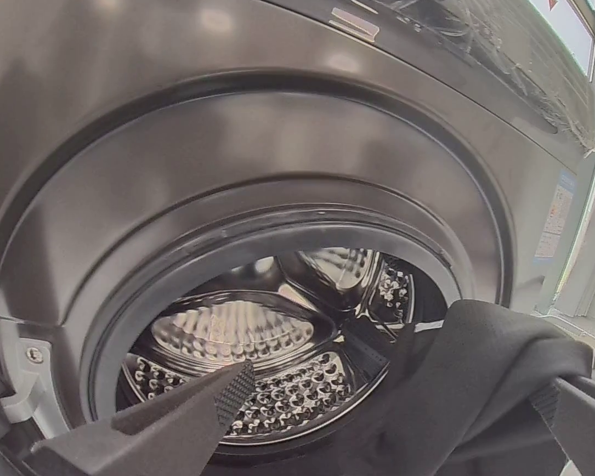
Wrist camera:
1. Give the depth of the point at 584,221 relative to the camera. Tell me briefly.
The depth of the point at 584,221 is 1179 millimetres.
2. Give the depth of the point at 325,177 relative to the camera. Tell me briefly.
The depth of the point at 325,177 is 160 millimetres.
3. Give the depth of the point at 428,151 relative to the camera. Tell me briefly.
The depth of the point at 428,151 is 166 millimetres.
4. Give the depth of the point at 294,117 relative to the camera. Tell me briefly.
The depth of the point at 294,117 is 141 millimetres.
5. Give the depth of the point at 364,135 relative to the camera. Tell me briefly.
The depth of the point at 364,135 is 154 millimetres.
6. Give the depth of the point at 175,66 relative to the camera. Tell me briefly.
The depth of the point at 175,66 is 115 millimetres.
